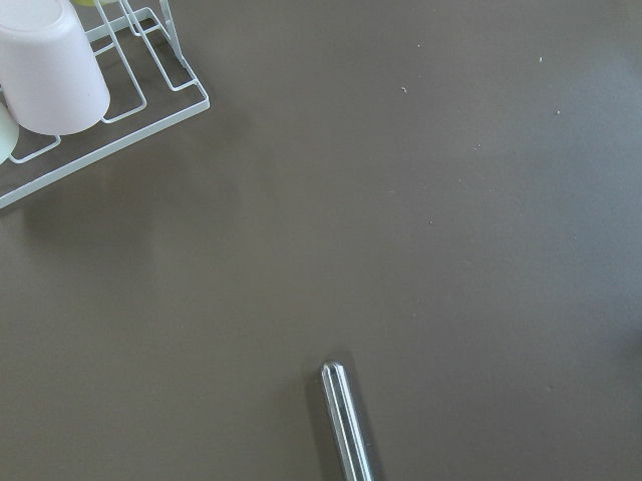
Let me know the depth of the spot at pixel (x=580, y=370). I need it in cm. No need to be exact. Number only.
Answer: 44
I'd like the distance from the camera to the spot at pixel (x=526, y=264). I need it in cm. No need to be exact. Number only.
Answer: 46
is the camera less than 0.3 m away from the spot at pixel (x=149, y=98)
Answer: no
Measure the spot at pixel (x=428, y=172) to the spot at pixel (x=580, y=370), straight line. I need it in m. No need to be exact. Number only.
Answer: 0.24
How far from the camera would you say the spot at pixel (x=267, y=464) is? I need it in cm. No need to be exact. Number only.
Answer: 39
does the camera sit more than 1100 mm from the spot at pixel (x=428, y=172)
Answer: no
